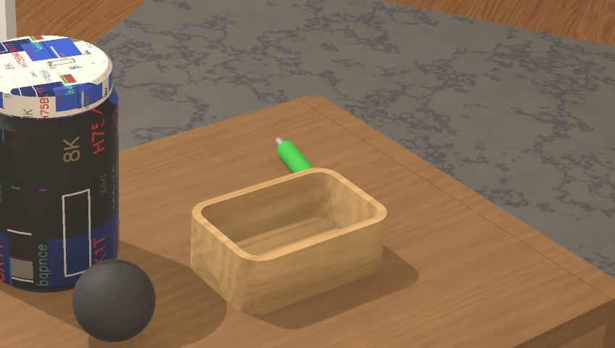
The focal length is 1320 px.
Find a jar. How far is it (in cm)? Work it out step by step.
Pixel: (56, 162)
Endpoints: (59, 36), (59, 291)
Size in pixels = 291 - 36 = 255 px
True size ~ 12.8 cm
Depth = focal length * true size / size in pixels = 1320 * 12.8 / 255 = 66.3 cm
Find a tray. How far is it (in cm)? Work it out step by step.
Pixel: (281, 227)
Endpoints: (193, 270), (386, 210)
Size in pixels = sqrt((386 - 193)**2 + (270 - 210)**2) = 202 px
True size ~ 10.7 cm
Depth = focal length * true size / size in pixels = 1320 * 10.7 / 202 = 69.9 cm
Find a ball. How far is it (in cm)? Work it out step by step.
Pixel: (114, 300)
Endpoints: (72, 300), (155, 300)
Size in pixels = 155 - 72 = 83 px
True size ~ 3.9 cm
Depth = focal length * true size / size in pixels = 1320 * 3.9 / 83 = 62.0 cm
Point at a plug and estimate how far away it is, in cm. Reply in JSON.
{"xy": [291, 156], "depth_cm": 78.6}
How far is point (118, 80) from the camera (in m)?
1.536
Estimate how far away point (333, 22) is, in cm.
172.7
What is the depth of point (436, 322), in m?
0.668
